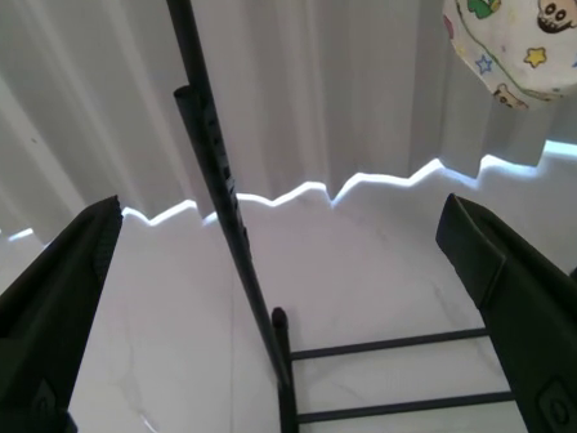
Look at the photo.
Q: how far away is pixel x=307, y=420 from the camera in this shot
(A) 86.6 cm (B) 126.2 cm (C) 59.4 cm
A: A
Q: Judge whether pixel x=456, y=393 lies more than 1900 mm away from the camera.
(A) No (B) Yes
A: A
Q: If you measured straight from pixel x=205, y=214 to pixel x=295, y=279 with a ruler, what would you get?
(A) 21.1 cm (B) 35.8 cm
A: B
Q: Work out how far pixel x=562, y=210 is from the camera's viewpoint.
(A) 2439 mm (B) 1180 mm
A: B
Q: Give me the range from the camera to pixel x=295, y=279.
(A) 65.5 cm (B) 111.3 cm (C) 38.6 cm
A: B
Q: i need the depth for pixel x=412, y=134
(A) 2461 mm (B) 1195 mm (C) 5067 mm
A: B
